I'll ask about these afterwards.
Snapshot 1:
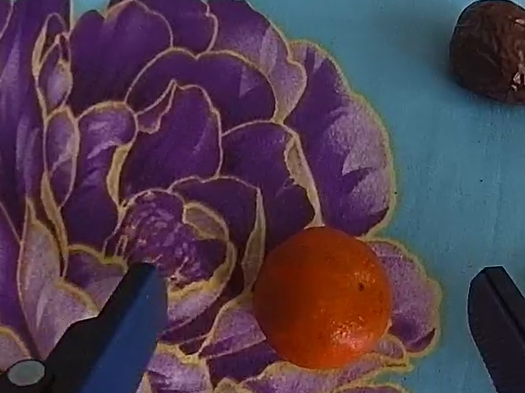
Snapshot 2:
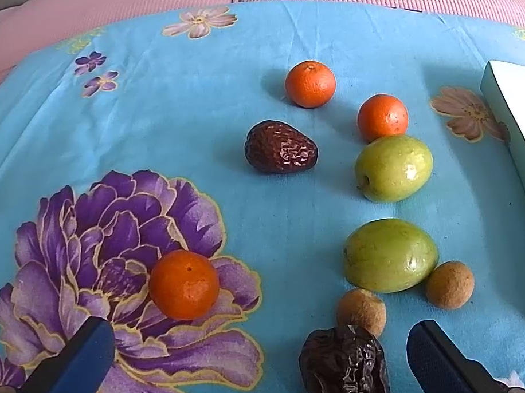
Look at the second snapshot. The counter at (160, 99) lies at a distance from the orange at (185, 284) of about 18.8 cm.
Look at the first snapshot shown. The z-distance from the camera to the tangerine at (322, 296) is 11.3 cm.
